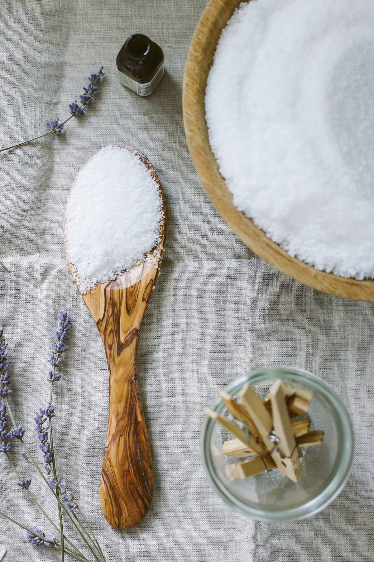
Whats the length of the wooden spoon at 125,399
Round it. 26cm
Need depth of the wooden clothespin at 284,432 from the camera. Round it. 36cm
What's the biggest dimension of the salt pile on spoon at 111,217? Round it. 10cm
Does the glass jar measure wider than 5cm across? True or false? True
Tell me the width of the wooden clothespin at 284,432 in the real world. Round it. 1cm
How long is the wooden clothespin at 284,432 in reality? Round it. 6cm
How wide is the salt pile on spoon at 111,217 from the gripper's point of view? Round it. 7cm
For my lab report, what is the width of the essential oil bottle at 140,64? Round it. 3cm
